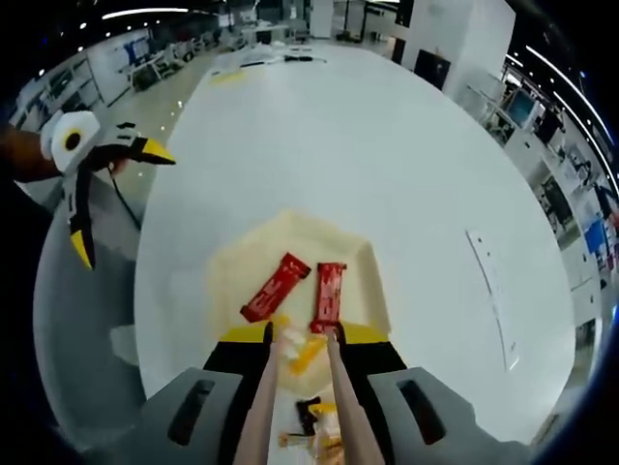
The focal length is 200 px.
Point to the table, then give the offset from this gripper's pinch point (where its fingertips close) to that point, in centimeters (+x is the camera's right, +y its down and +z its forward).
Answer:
(387,165), offset (14.5, -19.0, 23.7)

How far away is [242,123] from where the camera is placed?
1.387ft

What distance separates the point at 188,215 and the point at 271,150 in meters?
0.196

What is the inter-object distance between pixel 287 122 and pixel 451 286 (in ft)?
1.518

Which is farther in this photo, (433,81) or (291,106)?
(433,81)

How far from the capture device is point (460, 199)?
0.339 metres

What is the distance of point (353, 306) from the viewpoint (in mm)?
233

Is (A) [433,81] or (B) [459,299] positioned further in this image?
(A) [433,81]

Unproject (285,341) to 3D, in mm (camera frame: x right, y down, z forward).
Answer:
(-23, 114, 196)

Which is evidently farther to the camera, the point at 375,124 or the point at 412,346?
the point at 375,124

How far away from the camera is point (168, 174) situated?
34.1cm

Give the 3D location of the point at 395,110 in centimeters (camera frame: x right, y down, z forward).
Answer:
(26.5, -37.2, 49.9)

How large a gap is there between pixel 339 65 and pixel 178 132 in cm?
80.4

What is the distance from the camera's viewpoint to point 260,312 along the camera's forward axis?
0.703 ft

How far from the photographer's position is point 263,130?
1.333 feet

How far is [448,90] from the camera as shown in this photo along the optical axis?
1.603 meters

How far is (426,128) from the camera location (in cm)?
46.5

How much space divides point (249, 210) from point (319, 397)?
0.898 ft
